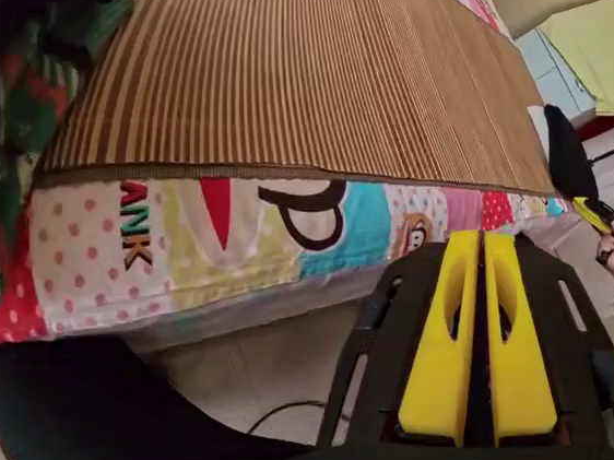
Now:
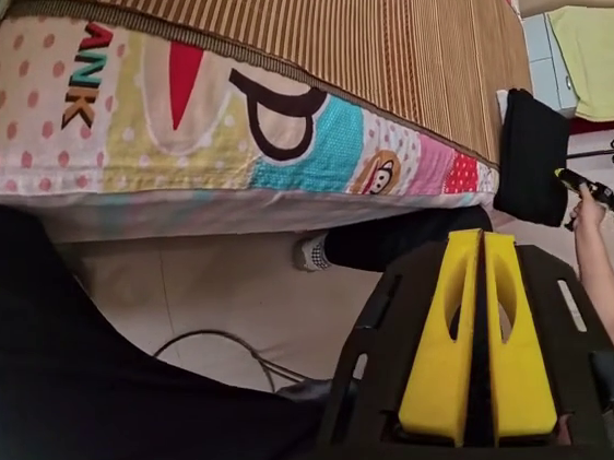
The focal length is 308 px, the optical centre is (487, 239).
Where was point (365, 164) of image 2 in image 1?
[397, 231]
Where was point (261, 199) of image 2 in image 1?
[315, 284]
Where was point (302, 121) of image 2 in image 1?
[330, 212]
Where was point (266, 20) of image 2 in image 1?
[274, 135]
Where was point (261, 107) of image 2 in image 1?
[292, 211]
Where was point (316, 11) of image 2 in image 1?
[315, 112]
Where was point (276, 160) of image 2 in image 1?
[318, 250]
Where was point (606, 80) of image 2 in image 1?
out of view
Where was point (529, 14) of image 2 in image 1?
[521, 34]
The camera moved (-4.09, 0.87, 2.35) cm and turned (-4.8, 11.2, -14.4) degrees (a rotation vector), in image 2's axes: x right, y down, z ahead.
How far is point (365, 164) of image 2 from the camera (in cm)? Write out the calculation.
In image 1: (397, 231)
Lens distortion: too large to triangulate
Depth by eye: about 38.3 cm
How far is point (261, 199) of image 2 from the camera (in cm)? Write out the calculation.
In image 1: (315, 284)
Lens distortion: too large to triangulate
Depth by eye: about 28.9 cm
